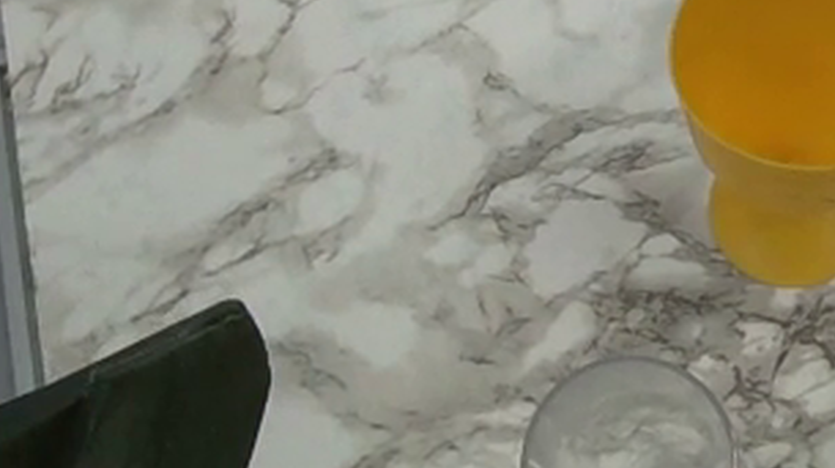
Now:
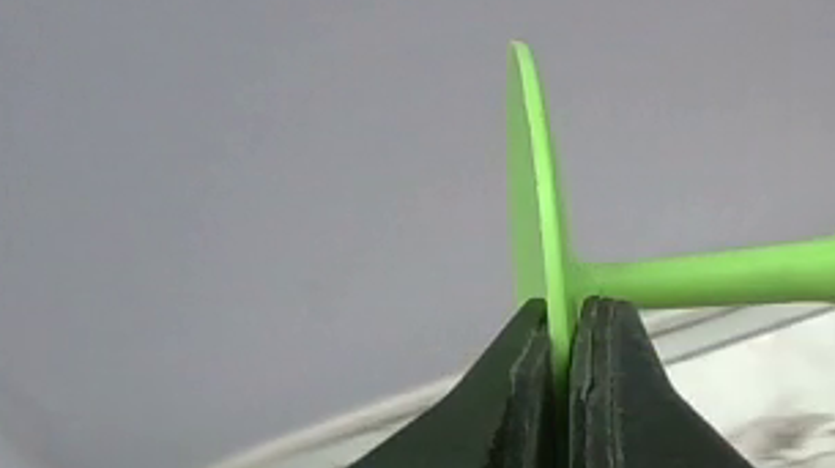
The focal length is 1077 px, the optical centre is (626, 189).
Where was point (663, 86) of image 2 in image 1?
out of view
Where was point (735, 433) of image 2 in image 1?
out of view
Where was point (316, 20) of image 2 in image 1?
out of view
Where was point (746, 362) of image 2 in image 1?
out of view
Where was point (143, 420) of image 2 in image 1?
out of view
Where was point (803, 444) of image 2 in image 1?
out of view
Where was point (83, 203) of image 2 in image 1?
out of view
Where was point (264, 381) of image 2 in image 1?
out of view
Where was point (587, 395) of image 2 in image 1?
on the gripper
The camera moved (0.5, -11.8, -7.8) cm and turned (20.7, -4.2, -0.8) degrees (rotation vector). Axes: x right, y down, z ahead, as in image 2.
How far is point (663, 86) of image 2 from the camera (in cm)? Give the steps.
Match in image 1: out of view, so can't triangulate
Estimated depth ≈ 59.0 cm
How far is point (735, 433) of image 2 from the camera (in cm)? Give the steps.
Match in image 1: out of view, so can't triangulate
Estimated depth ≈ 66.7 cm
